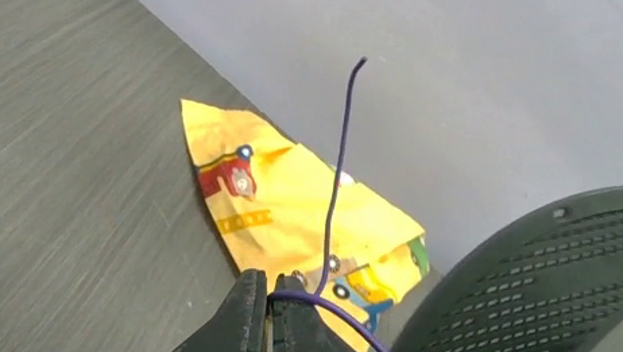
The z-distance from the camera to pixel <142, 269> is forty-two centimetres.
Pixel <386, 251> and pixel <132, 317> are thirty centimetres apart.
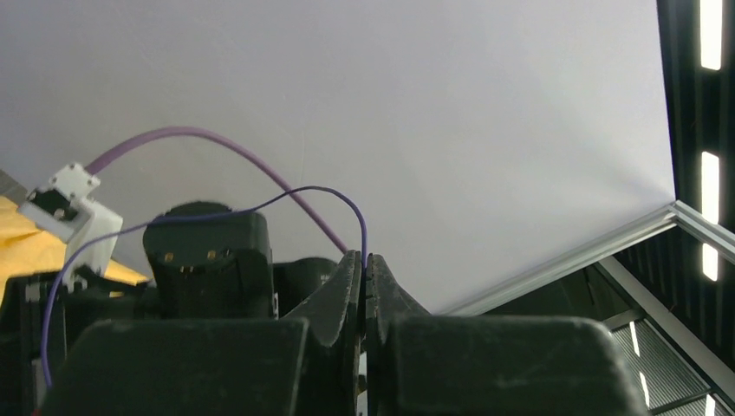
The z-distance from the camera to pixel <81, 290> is twenty-four centimetres.
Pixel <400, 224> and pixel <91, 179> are fifty-two centimetres apart.
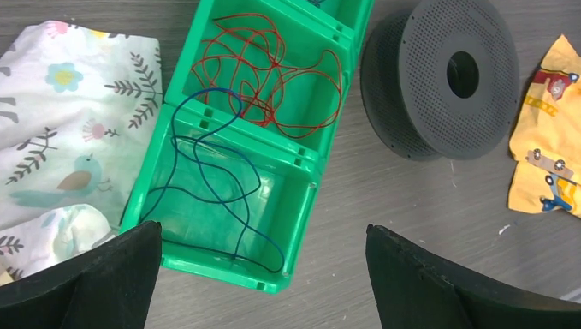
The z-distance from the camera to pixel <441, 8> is forty-three centimetres.
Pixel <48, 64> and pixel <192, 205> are seventeen centimetres apart.
